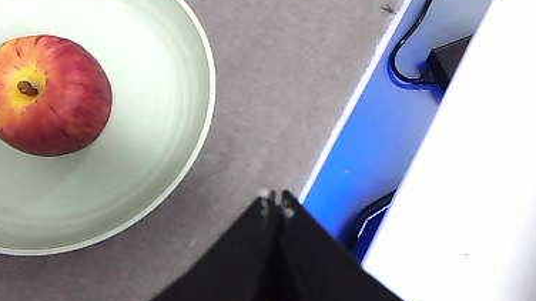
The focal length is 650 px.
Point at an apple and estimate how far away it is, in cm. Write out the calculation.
Position in the image: (44, 94)
Edge pixels: (44, 36), (44, 156)
Size in pixels = 156 - 36 = 120 px
Real size ≈ 7.1 cm
Depth = focal length * real size / size in pixels = 650 * 7.1 / 120 = 38.5 cm
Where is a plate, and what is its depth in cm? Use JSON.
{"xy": [138, 110], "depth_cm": 41.7}
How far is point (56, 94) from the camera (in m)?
0.371
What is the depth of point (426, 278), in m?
0.383
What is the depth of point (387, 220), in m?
0.402
